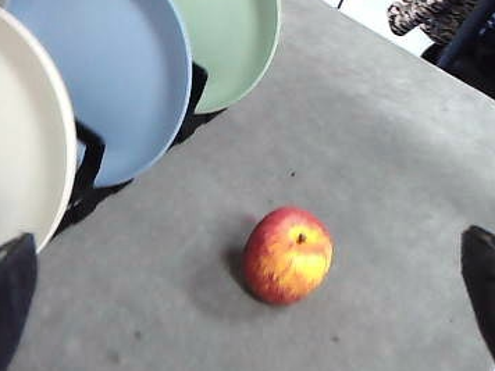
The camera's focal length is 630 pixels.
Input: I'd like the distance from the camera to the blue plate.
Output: 55.1 centimetres
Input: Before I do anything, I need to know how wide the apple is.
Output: 8.2 centimetres
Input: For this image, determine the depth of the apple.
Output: 50.8 centimetres
